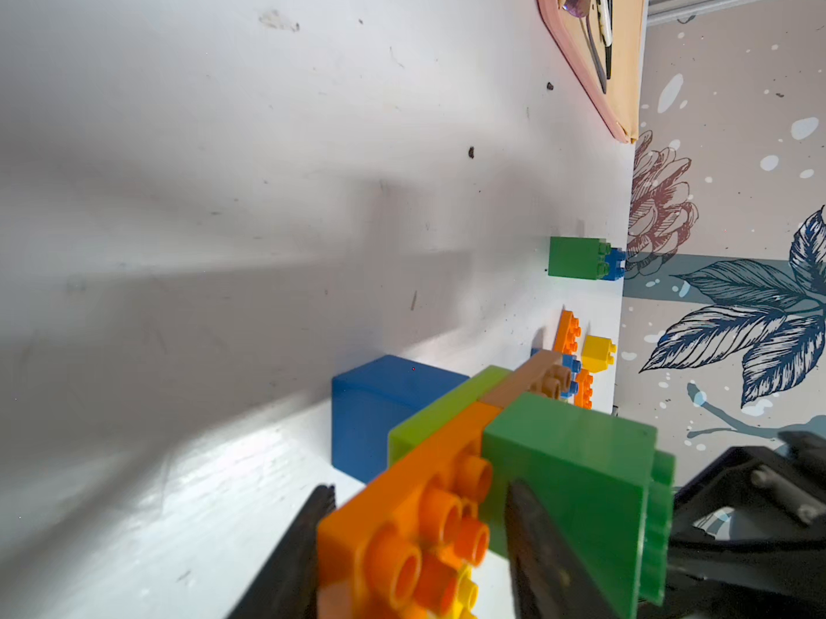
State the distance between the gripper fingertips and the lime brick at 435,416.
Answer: Approx. 2.0 cm.
